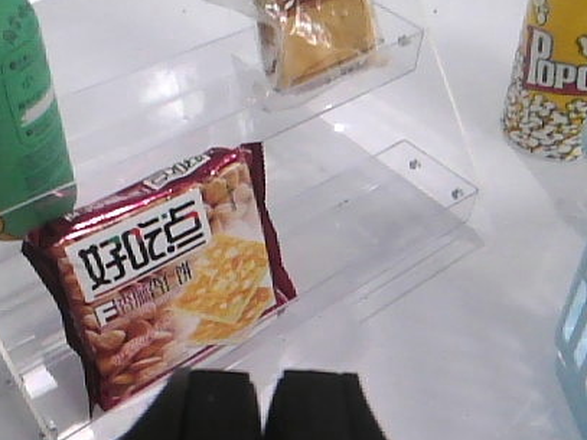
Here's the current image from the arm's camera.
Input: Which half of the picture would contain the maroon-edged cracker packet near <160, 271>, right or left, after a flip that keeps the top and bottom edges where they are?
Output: right
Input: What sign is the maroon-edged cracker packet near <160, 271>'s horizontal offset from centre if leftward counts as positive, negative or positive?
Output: positive
